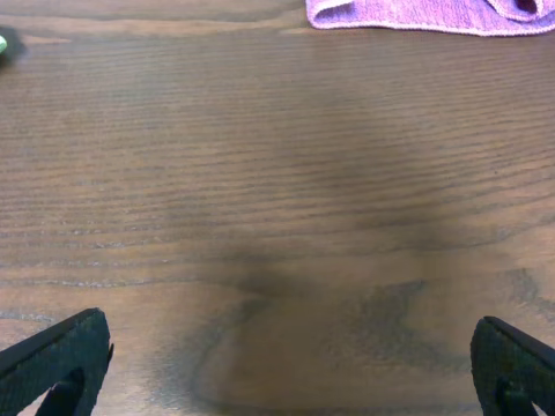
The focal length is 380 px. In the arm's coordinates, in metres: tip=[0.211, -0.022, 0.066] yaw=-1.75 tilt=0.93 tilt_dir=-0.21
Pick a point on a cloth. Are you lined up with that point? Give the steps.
Cloth: at (485, 17)
Spot straight below the gripper: (280, 372)
Offset right in the image ≈ 0.144 m
Offset up in the image ≈ 0.237 m
Image right, in the arm's axes = (cos(yaw), sin(yaw)) = (cos(-1.75), sin(-1.75)) = (-0.178, -0.984)
Image up, in the arm's axes = (-sin(yaw), cos(yaw)) = (0.984, -0.178)
Move = offset right * image right + offset up * image up = 0.144 * (-0.178, -0.984) + 0.237 * (0.984, -0.178) = (0.208, -0.184) m
Goal = tip + move = (0.211, -0.022) + (0.208, -0.184) = (0.419, -0.206) m
Distance to move = sqrt(0.208^2 + (-0.184)^2) = 0.278 m
Lined up (within 0.02 m)? 0.278 >= 0.02, so no
